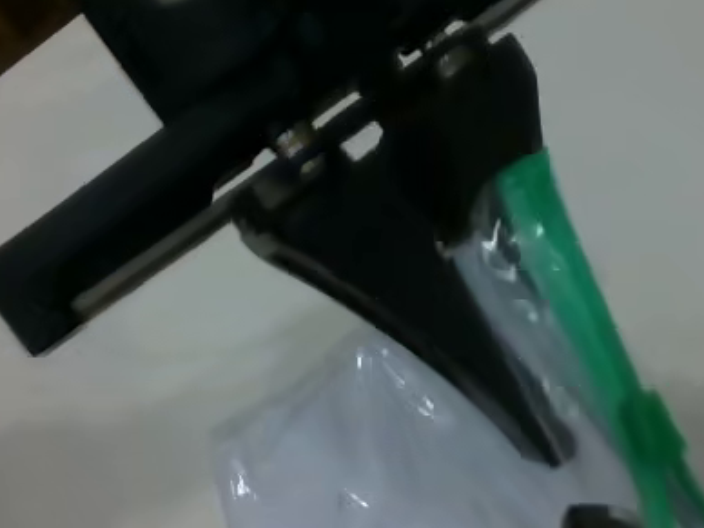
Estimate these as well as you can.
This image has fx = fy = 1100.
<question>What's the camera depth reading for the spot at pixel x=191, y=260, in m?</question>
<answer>Approximately 0.561m.</answer>
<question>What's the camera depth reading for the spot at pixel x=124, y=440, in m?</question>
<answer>Approximately 0.506m.</answer>
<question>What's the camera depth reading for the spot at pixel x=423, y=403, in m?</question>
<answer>Approximately 0.433m.</answer>
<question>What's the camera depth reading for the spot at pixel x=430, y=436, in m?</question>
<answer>Approximately 0.422m.</answer>
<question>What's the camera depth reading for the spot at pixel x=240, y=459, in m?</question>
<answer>Approximately 0.465m.</answer>
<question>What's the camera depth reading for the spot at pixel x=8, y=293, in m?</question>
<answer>Approximately 0.204m.</answer>
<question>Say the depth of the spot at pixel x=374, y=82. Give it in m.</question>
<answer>Approximately 0.211m.</answer>
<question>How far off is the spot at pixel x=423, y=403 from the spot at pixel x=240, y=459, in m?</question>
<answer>Approximately 0.087m.</answer>
